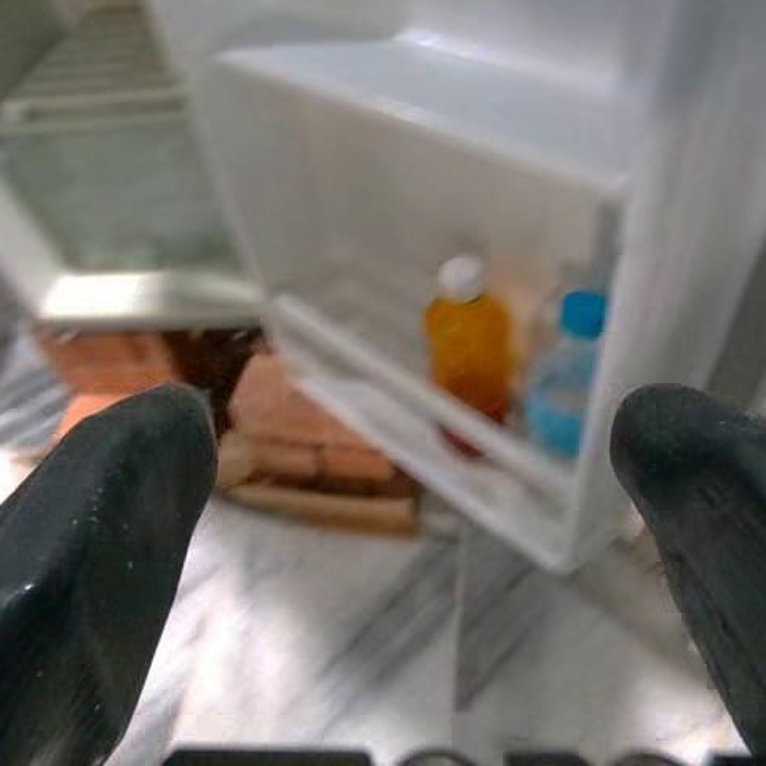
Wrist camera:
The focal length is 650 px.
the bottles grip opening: 5.8 cm
